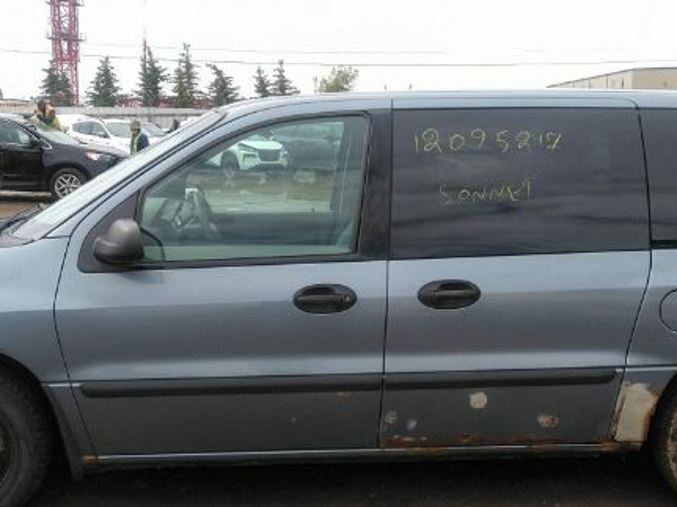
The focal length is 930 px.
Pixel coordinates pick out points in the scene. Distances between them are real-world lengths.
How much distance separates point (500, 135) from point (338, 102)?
2.23ft

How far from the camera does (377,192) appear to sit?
371 centimetres

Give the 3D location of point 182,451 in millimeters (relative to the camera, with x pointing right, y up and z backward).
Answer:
(-617, -787, -3663)

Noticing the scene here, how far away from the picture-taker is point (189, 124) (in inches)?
161

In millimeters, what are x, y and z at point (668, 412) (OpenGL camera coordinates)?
(1354, -652, -3776)

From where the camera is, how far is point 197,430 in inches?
143

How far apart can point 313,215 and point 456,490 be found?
1.41 meters

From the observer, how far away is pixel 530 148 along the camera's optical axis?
3.78 m

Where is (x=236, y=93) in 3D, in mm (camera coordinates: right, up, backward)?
(-8168, 12795, -74892)

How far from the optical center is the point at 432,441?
12.2 feet

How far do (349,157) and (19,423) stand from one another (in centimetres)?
166

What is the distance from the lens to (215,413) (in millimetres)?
3597

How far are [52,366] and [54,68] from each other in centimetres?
7266

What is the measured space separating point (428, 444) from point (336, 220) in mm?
976

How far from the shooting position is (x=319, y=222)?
3721mm

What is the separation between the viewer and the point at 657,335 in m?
3.68

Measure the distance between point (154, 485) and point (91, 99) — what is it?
259ft

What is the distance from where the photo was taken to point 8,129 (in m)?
16.8
